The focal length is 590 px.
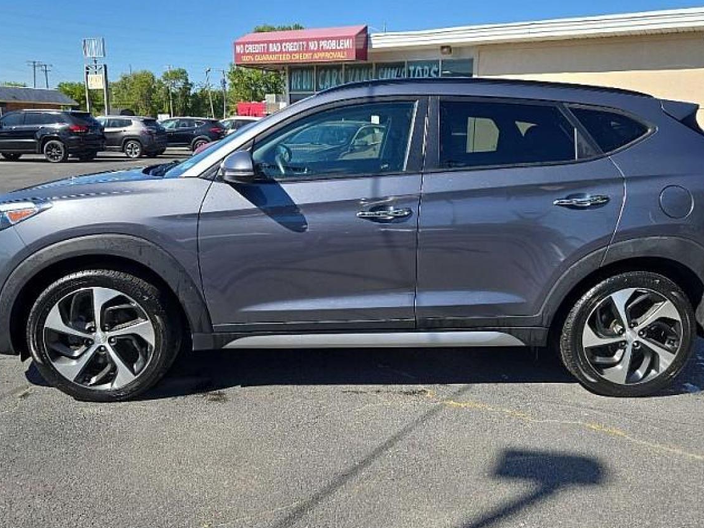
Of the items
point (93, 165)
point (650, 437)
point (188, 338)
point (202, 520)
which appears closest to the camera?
point (202, 520)

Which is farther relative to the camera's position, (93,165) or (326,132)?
(93,165)

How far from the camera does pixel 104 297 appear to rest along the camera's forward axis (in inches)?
132

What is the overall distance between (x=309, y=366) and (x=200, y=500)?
1.48 m

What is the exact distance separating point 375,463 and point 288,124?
190 cm

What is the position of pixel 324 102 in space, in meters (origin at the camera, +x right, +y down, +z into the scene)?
(-0.16, -0.94, 3.42)

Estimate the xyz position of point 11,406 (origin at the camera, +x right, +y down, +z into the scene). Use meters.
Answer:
(-1.96, 0.82, 3.43)

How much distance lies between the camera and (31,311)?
3367 millimetres

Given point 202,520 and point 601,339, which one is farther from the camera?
point 601,339

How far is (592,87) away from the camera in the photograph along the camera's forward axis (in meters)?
3.50

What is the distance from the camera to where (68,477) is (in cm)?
275

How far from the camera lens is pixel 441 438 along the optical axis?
308 cm

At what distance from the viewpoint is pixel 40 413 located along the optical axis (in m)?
3.35

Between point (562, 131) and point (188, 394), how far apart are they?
2723mm

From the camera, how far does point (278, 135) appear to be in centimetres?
339

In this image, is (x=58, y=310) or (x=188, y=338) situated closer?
(x=58, y=310)

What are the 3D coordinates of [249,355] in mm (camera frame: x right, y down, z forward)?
(-725, 641, 4169)

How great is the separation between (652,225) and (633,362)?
84 centimetres

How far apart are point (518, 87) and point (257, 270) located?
189cm

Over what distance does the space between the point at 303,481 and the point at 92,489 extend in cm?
94

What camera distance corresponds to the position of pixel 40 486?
2.69 metres

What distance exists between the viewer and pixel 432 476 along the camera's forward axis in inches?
108

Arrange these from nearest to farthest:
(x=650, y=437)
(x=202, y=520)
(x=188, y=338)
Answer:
(x=202, y=520), (x=650, y=437), (x=188, y=338)
